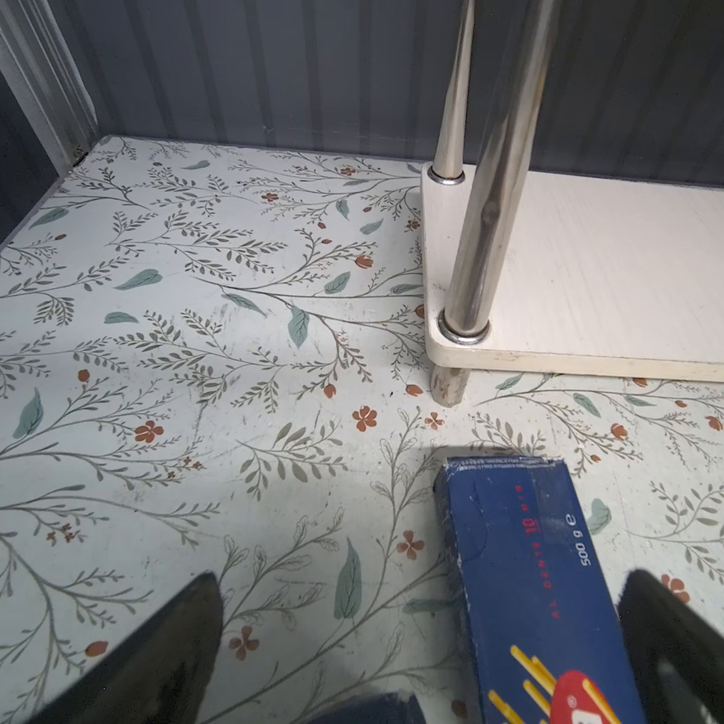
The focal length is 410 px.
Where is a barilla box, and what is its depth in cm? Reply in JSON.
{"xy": [551, 662], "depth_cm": 16.4}
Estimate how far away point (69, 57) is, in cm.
42.0
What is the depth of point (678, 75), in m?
0.473
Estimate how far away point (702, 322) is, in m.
0.259
